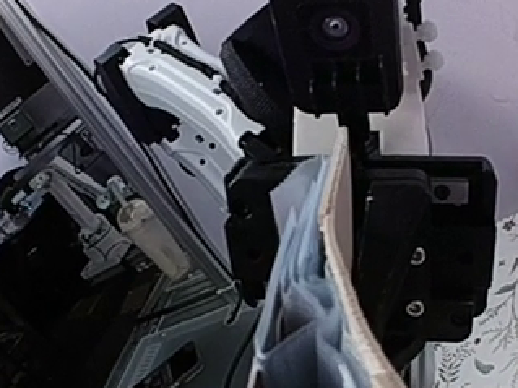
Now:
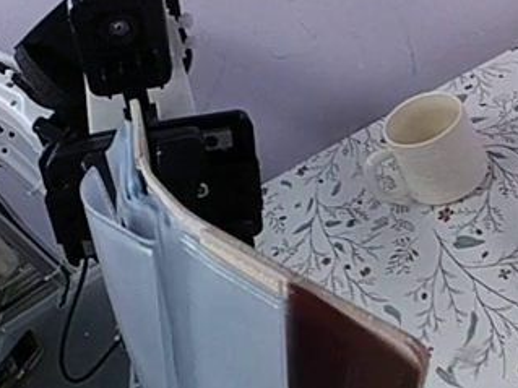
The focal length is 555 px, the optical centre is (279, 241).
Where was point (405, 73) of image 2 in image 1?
out of view
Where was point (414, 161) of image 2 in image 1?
out of view
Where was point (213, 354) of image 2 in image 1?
moved
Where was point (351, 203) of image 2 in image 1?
out of view
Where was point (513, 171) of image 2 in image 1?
out of view
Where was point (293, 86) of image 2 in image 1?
[509, 133]
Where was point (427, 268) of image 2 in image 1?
out of view
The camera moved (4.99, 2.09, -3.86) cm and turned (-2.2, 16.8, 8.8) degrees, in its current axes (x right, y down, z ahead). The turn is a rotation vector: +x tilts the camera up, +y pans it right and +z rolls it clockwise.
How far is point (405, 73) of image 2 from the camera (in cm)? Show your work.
Match in image 1: out of view, so can't triangulate
Depth by eye: about 78.1 cm
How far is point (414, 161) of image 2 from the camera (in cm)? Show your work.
Match in image 1: out of view, so can't triangulate
Depth by eye: about 54.8 cm
